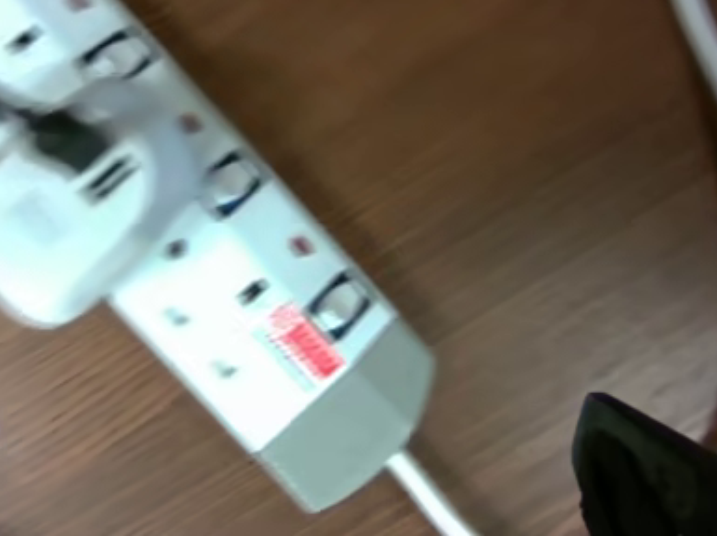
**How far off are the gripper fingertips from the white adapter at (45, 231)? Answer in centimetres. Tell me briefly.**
approx 9.2 cm

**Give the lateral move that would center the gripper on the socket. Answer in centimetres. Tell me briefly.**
Approximately 1.1 cm to the left.

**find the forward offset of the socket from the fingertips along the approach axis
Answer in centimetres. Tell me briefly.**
9.5 cm or so.

